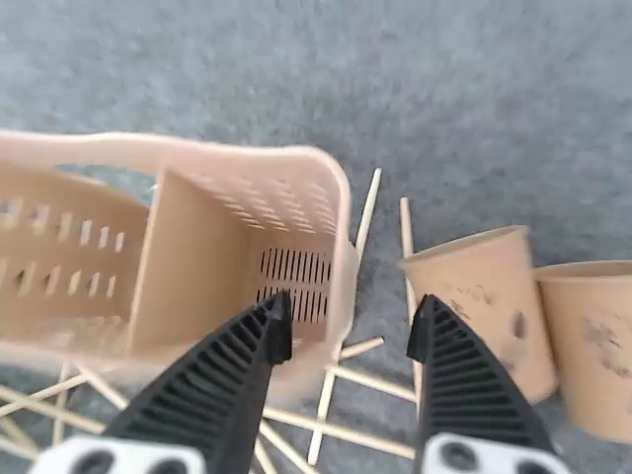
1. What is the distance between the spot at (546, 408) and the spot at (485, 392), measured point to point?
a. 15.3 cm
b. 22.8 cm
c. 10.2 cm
b
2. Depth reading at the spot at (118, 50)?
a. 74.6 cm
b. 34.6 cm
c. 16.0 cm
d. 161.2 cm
b
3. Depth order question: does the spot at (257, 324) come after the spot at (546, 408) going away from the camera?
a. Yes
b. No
b
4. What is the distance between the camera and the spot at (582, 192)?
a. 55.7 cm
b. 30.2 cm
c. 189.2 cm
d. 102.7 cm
b
